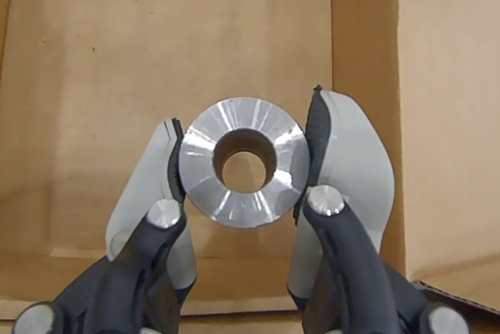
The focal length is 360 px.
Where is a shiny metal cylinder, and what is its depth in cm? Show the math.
Pixel: (235, 120)
Edges: (243, 97), (243, 228)
Span in the image = 228 − 97 = 131 px
Real span ≈ 4.0 cm
Distance from the camera = focal length × real span / span in the image = 360 × 4.0 / 131 = 11.0 cm
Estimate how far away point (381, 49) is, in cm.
19.3
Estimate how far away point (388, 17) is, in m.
0.19
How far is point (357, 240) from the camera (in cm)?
8.0
